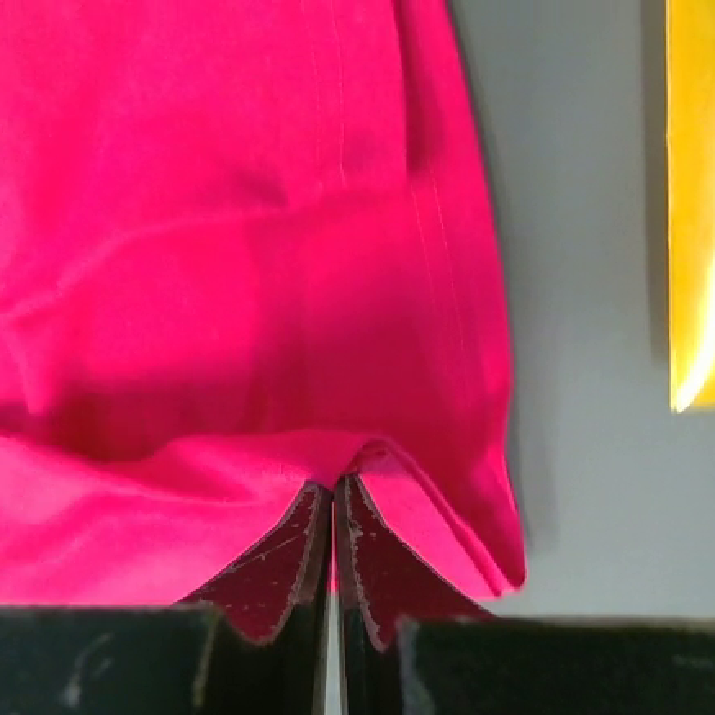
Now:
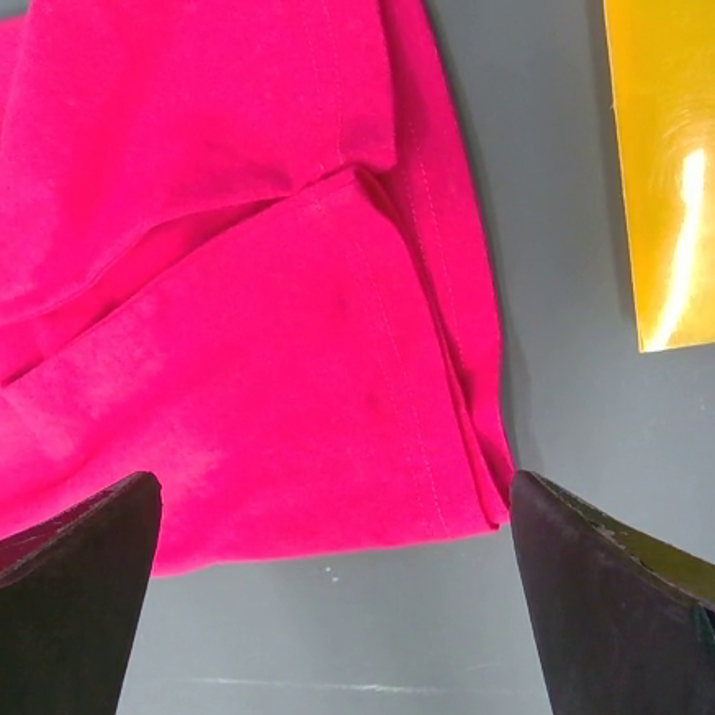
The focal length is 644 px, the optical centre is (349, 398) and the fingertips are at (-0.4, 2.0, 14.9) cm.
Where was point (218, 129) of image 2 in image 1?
[202, 130]
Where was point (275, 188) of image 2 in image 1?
[268, 206]
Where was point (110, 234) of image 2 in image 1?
[82, 242]
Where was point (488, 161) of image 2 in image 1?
[511, 182]
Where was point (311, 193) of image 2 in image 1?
[309, 211]
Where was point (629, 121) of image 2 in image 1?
[680, 158]
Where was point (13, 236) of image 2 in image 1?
out of view
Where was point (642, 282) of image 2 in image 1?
[679, 327]
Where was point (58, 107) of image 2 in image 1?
[15, 96]
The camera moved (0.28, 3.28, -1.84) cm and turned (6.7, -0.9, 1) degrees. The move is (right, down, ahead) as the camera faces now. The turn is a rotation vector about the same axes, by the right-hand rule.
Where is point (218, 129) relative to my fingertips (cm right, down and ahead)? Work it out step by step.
In image 1: (202, 130)
Lens distortion: small
With the camera's turn undone = (202, 130) rotated by (-6.7, 0.9, -1) degrees = (214, 218)
Parallax in y = 218 - 129 = 89 px
Pixels from centre = 218 - 398 = -180 px
Depth = (focal length × move down - pixels from centre × move ahead) / parallax = (644 × 3.28 - (-180) × (-1.84)) / 89 = (2112.32 - 331.2) / 89 = 1781.12 / 89 = 20.0 cm
Right of the camera = (x - centre x) × depth / focal length = (218 - 349) × 20.0 / 644 = -4.1 cm
Down from the camera = (y - centre y) × depth / focal length = (129 - 398) × 20.0 / 644 = -8.4 cm
From the fingertips = (right, down, depth) - fingertips = (-4.1, -8.4, 20.0) - (-0.4, 2.0, 14.9) = (-3.7, -10.4, 5.1) cm
Between the fingers? no
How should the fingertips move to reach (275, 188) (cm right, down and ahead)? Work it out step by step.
In image 1: (268, 206)
Lens distortion: small
With the camera's turn undone = (268, 206) rotated by (-6.7, 0.9, -1) degrees = (278, 287)
Parallax in y = 287 - 188 = 99 px
Pixels from centre = 287 - 398 = -111 px
Depth = (focal length × move down - pixels from centre × move ahead) / parallax = (644 × 3.28 - (-111) × (-1.84)) / 99 = (2112.32 - 204.24) / 99 = 1908.08 / 99 = 19.3 cm
Right of the camera = (x - centre x) × depth / focal length = (275 - 349) × 19.3 / 644 = -2.2 cm
Down from the camera = (y - centre y) × depth / focal length = (188 - 398) × 19.3 / 644 = -6.3 cm
From the fingertips = (right, down, depth) - fingertips = (-2.2, -6.3, 19.3) - (-0.4, 2.0, 14.9) = (-1.8, -8.3, 4.4) cm
Between the fingers? no
